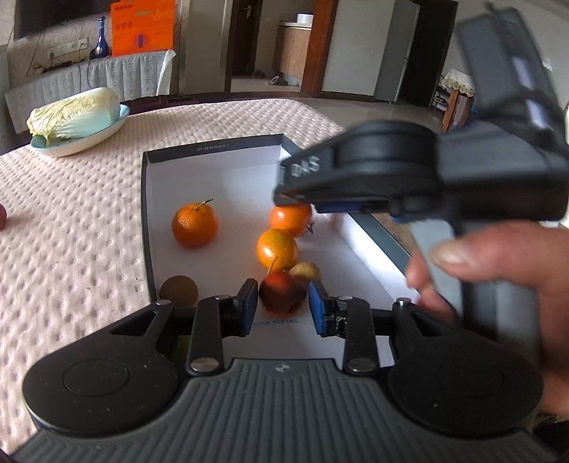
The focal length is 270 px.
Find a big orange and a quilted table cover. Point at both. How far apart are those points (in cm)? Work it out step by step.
Big orange: pixel (194, 224), depth ≈ 19.9 cm
Quilted table cover: pixel (72, 261), depth ≈ 18.2 cm
Difference in the image plane ≈ 12.7 cm
Depth difference = 19.9 − 18.2 = 1.7 cm
Total distance = √(difference in the image plane² + depth difference²) = √(12.7² + 1.7²) = 12.8 cm
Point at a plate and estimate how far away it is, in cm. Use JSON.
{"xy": [70, 147], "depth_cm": 29.7}
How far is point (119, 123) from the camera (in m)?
0.351
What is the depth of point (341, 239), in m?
0.245
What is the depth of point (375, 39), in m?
2.310
